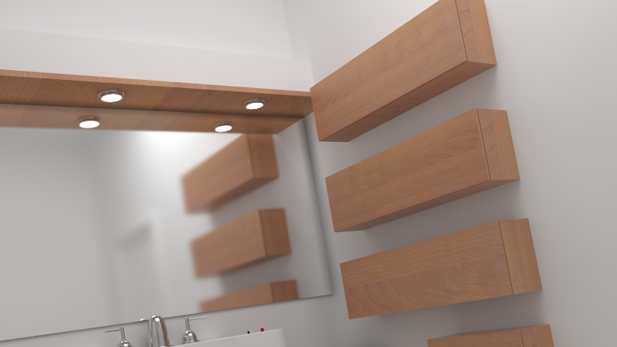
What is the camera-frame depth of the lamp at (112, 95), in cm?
258.0
